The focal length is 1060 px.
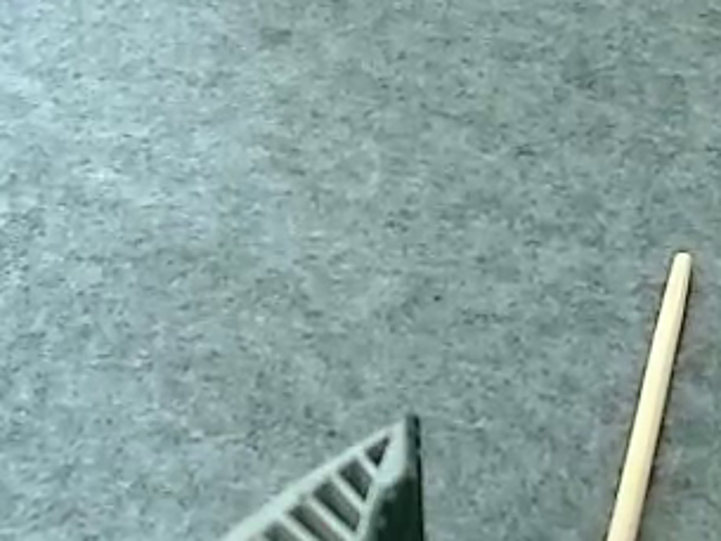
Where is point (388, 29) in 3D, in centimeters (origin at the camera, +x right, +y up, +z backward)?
(0.9, 7.4, -32.9)

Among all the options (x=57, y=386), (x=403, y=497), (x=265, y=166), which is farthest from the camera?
(x=265, y=166)

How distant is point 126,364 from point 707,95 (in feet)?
0.59

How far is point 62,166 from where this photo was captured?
0.29 metres

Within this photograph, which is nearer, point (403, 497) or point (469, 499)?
point (403, 497)

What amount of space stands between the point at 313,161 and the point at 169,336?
66mm

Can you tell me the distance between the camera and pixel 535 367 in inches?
9.60

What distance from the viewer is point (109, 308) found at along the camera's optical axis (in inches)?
10.26

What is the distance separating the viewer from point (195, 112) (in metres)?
0.30

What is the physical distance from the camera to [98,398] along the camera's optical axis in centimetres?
24.4

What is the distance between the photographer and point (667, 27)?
327 mm

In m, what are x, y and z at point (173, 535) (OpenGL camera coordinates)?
(-0.037, -0.053, -0.222)

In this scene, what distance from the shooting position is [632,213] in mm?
275

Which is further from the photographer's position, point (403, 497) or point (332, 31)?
point (332, 31)

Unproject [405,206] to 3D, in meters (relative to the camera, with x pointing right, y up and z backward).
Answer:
(0.012, 0.017, -0.280)

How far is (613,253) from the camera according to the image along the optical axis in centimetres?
26.6

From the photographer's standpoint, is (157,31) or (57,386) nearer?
(57,386)

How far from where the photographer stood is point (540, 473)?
226 mm

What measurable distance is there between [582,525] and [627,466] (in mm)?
16

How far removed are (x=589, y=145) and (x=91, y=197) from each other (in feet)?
0.43

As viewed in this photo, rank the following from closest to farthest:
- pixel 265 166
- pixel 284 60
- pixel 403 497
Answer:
pixel 403 497
pixel 265 166
pixel 284 60

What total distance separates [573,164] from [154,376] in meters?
0.12
